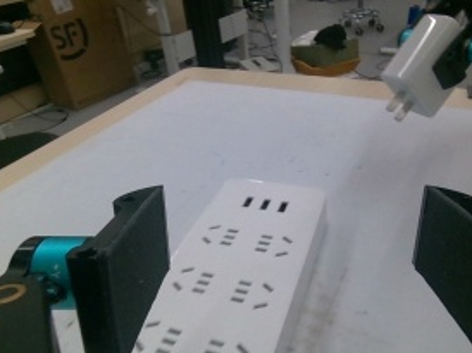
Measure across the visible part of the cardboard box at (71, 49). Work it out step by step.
Physical size ≈ 56.8 cm
Edges: (34, 60), (120, 36)
Size in the image = √((120 - 34)² + (60 - 36)²) = 89 px
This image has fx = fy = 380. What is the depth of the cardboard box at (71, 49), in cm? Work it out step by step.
Depth = focal length × physical size / size in the image = 380 × 56.8 / 89 = 242.5 cm
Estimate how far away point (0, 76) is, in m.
2.21
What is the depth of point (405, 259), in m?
0.27
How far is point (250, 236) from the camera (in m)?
0.26
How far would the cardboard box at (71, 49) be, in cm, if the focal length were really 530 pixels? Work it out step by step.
Depth = focal length × physical size / size in the image = 530 × 56.8 / 89 = 338.2 cm
